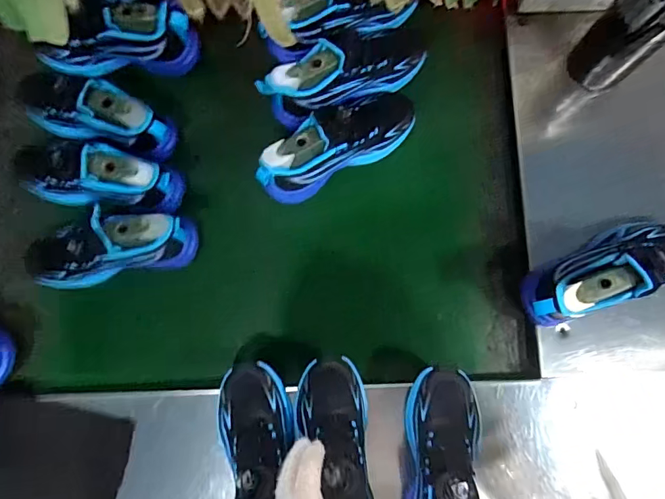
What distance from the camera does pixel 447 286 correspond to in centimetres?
69.0

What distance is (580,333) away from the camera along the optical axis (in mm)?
634

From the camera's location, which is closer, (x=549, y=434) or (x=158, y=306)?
(x=549, y=434)

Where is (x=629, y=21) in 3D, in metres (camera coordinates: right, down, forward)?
(0.353, -0.271, 0.561)

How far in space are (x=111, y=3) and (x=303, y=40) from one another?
0.252 metres

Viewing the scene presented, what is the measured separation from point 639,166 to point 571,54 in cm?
20.1

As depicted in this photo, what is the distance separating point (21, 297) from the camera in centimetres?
68.3

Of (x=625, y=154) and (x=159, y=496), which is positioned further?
(x=625, y=154)

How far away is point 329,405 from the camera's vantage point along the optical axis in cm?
56.4

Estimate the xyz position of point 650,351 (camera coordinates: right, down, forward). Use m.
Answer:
(0.429, 0.138, 0.635)

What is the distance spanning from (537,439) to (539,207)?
412 millimetres

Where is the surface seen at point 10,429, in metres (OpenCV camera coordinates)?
(-0.419, 0.234, 0.613)

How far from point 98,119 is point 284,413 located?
44.2cm

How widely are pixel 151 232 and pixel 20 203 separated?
269mm

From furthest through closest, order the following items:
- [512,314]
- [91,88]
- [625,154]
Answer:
[625,154], [512,314], [91,88]

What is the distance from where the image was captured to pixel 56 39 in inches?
25.97

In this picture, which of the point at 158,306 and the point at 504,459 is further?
the point at 158,306

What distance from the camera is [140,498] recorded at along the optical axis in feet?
1.972

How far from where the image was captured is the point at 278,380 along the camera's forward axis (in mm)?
592

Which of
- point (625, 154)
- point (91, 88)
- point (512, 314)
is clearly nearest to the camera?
point (91, 88)

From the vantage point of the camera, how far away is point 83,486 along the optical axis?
60.3cm

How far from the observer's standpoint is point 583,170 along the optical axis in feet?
2.580

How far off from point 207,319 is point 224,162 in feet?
0.871
